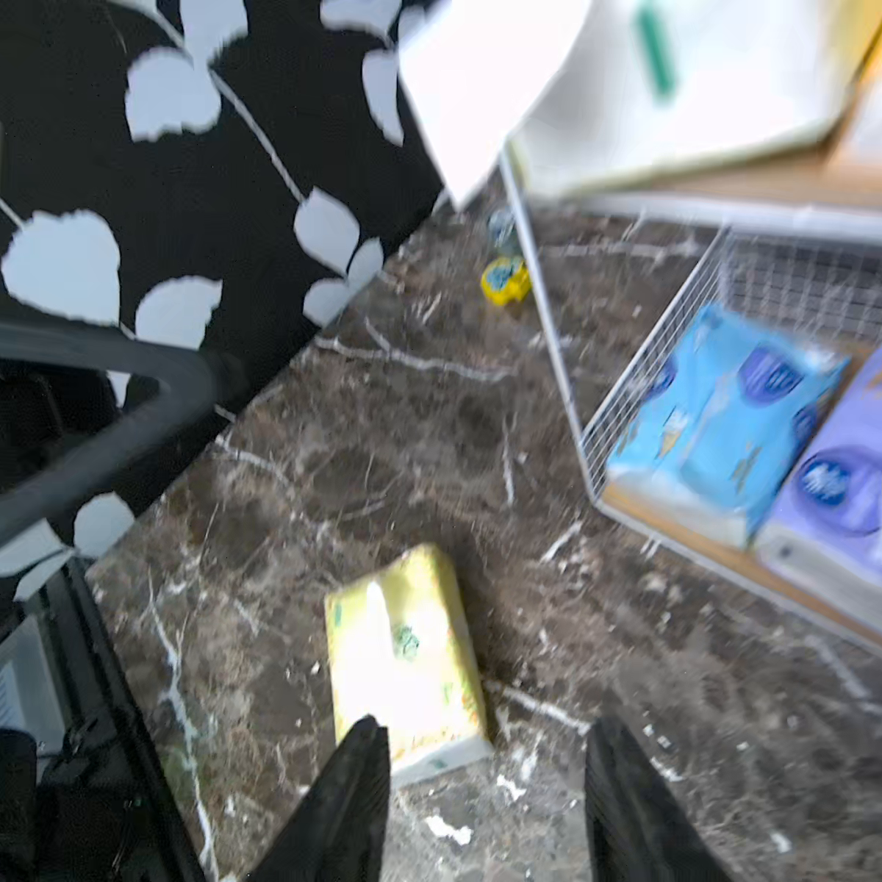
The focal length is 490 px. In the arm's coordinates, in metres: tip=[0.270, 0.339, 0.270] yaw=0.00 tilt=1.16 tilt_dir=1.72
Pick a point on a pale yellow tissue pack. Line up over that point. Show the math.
Pale yellow tissue pack: pixel (396, 622)
Spot straight below the gripper: (617, 829)
Offset right in the picture ≈ -0.118 m
Offset up in the picture ≈ 0.100 m
Picture right, in the arm's axes = (cos(yaw), sin(yaw)) = (cos(0.00), sin(0.00)) = (1.000, 0.000)
Picture up, in the arm's axes = (-sin(yaw), cos(yaw)) = (0.000, 1.000)
Move = offset right * picture right + offset up * picture up = -0.118 * (1.000, 0.000) + 0.100 * (0.000, 1.000) = (-0.118, 0.100) m
New position = tip + move = (0.270, 0.339) + (-0.118, 0.100) = (0.152, 0.439) m
Distance to move = sqrt((-0.118)^2 + 0.100^2) = 0.155 m
Lined up already (within 0.02 m)? 0.155 >= 0.02, so no
